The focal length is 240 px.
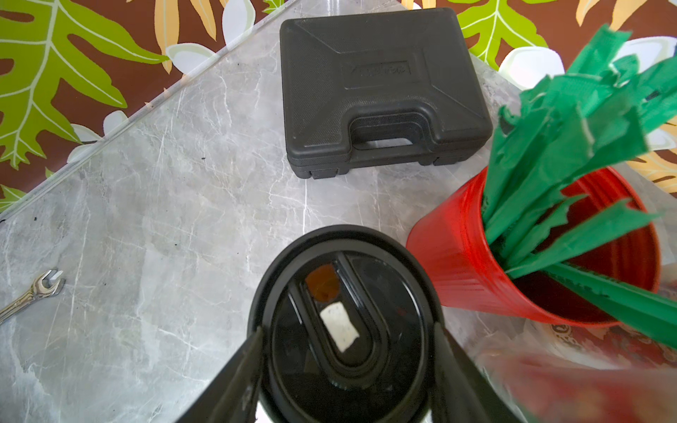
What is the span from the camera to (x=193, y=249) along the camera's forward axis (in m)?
0.284

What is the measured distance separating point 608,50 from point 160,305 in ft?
1.255

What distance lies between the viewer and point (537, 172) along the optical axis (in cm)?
9.1

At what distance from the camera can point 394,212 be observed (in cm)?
29.9

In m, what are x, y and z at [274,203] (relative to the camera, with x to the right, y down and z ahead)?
(-0.079, -0.009, 0.300)

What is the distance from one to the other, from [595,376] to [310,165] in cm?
26.0

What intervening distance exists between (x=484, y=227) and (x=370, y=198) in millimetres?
171

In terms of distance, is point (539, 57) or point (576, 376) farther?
point (539, 57)

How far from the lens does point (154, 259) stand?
28.0 centimetres

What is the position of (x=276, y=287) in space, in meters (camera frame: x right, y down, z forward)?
(-0.025, 0.029, 0.098)

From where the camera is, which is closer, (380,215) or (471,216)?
(471,216)

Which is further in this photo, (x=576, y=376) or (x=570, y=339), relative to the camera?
(x=570, y=339)

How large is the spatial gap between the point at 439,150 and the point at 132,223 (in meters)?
0.378

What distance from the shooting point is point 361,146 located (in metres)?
0.308

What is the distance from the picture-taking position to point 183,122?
13.01 inches

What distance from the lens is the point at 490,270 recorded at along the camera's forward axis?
137 millimetres

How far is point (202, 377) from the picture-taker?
0.815 ft
